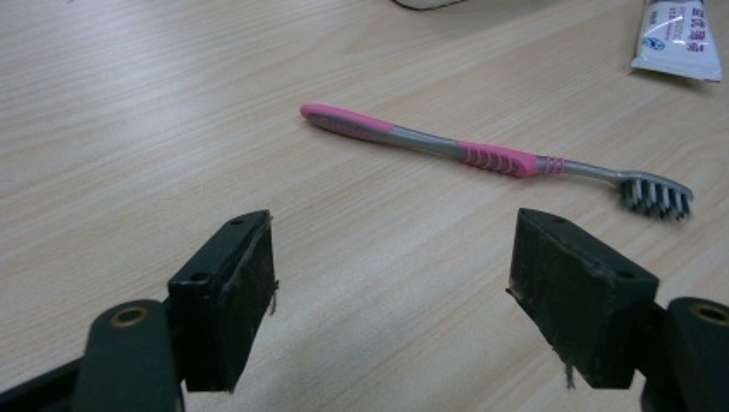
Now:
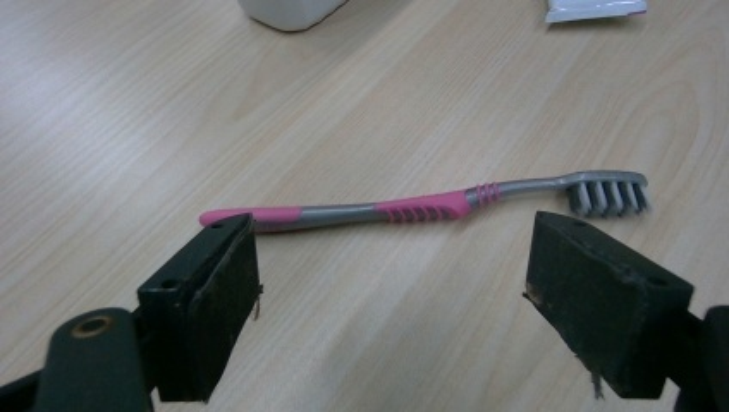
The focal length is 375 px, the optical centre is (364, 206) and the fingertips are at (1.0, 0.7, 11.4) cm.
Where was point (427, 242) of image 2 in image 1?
[488, 189]
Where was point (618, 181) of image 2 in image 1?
[669, 187]
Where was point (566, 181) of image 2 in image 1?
[624, 175]
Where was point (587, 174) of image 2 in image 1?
[643, 174]
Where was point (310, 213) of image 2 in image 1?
[400, 131]
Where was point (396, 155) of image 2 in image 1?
[480, 118]
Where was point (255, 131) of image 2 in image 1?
[360, 66]
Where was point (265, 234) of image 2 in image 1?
[353, 139]
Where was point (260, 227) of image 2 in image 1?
[352, 130]
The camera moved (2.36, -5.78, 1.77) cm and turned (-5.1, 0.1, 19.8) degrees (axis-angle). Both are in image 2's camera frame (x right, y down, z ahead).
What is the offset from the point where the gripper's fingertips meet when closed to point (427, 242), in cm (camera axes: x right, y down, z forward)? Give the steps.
Match in image 1: (488, 189)
Lens distortion: small
With the camera's turn undone = (488, 189) rotated by (5.1, -0.1, -19.8) degrees = (470, 114)
Parallax in y = 114 - 242 = -128 px
Pixels from centre = 114 - 206 = -92 px
Depth = (focal length · move down - pixels from centre · move ahead) / parallax = (375 · (-5.78) - (-92) · 1.77) / (-128) = (-2167.5 - (-162.84)) / (-128) = -2004.66 / (-128) = 15.7 cm
Right of the camera = (x - centre x) · depth / focal length = (427 - 364) · 15.7 / 375 = 2.6 cm
Down from the camera = (y - centre y) · depth / focal length = (242 - 206) · 15.7 / 375 = 1.5 cm
Offset = (right, down, depth) - fingertips = (2.6, 1.5, 15.7) - (1.0, 0.7, 11.4) = (1.6, 0.8, 4.3) cm
Is that point where the fingertips would close? no
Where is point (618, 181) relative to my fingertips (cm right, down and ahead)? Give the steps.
Match in image 1: (669, 187)
Lens distortion: small
With the camera's turn undone = (669, 187) rotated by (5.1, -0.1, -19.8) degrees = (644, 49)
Parallax in y = 49 - 181 = -132 px
Pixels from centre = 49 - 206 = -157 px
Depth = (focal length · move down - pixels from centre · move ahead) / parallax = (375 · (-5.78) - (-157) · 1.77) / (-132) = (-2167.5 - (-277.89)) / (-132) = -1889.61 / (-132) = 14.3 cm
Right of the camera = (x - centre x) · depth / focal length = (618 - 364) · 14.3 / 375 = 9.7 cm
Down from the camera = (y - centre y) · depth / focal length = (181 - 206) · 14.3 / 375 = -1.0 cm
Offset = (right, down, depth) - fingertips = (9.7, -1.0, 14.3) - (1.0, 0.7, 11.4) = (8.7, -1.7, 2.9) cm
Is that point where the fingertips would close? no
